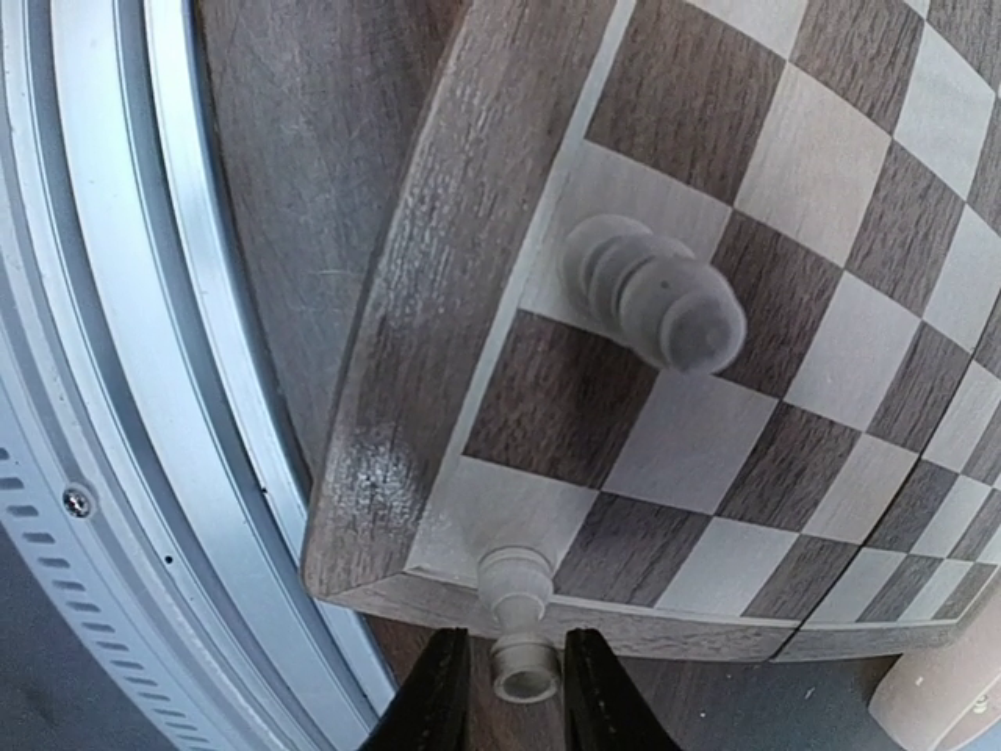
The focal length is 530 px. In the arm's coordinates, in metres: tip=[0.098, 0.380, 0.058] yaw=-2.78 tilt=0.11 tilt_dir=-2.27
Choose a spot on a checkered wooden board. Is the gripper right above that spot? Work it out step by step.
Checkered wooden board: pixel (810, 141)
Going straight down, the gripper lands at: (516, 655)
Error right in the picture ≈ 0.058 m
Error up in the picture ≈ 0.094 m
Picture right, in the arm's axes = (cos(yaw), sin(yaw)) = (cos(-2.78), sin(-2.78)) = (-0.935, -0.354)
Picture up, in the arm's axes = (-sin(yaw), cos(yaw)) = (0.354, -0.935)
Move = error right * picture right + error up * picture up = 0.058 * (-0.935, -0.354) + 0.094 * (0.354, -0.935) = (-0.021, -0.108) m
Target = tip + move = (0.098, 0.380) + (-0.021, -0.108) = (0.077, 0.272) m
Distance to move = sqrt((-0.021)^2 + (-0.108)^2) = 0.110 m
Lined up (within 0.02 m)? 0.110 >= 0.02, so no
